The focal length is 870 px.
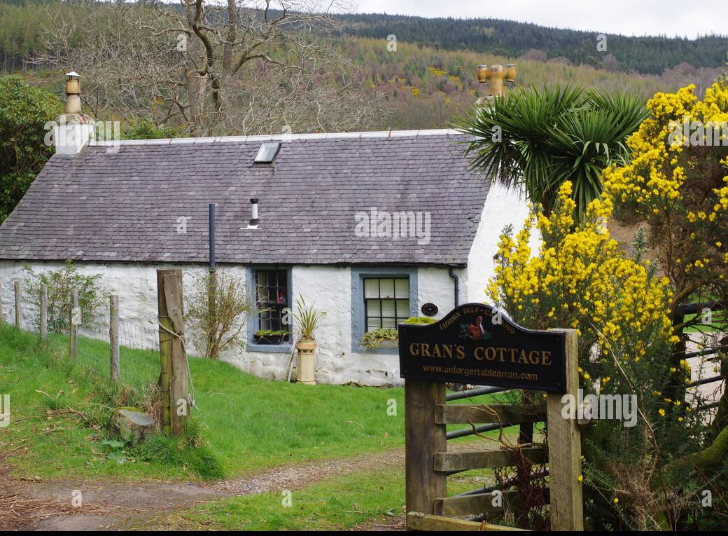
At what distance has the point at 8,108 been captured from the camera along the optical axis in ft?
80.1

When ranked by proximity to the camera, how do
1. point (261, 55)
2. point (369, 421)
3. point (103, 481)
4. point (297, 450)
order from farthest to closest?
point (261, 55) > point (369, 421) > point (297, 450) > point (103, 481)

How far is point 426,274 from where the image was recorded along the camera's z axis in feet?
56.1

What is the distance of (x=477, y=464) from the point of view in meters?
6.85

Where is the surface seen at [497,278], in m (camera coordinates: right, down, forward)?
(1.14, 0.09, 7.39)

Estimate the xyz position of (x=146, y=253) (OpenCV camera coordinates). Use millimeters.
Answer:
(-4742, -322, 19180)

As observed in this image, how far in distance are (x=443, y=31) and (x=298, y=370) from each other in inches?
2249

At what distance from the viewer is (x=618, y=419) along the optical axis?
664 cm

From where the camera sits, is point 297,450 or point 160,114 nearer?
point 297,450

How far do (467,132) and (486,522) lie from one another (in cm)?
650

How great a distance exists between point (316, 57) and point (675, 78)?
18.6 meters

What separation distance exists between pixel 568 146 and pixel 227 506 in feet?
20.0

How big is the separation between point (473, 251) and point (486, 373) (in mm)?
10743

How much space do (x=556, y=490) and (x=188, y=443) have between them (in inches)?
194

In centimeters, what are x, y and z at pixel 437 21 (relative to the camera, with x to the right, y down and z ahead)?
(623, -2080, 7311)

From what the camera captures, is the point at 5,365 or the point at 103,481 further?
the point at 5,365

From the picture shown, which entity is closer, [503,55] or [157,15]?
[157,15]

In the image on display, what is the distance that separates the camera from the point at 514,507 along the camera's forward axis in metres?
7.15

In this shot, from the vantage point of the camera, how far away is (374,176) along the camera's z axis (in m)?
19.3

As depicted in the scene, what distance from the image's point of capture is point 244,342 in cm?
1833

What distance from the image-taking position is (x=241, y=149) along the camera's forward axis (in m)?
21.3

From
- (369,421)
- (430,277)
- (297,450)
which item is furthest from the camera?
(430,277)
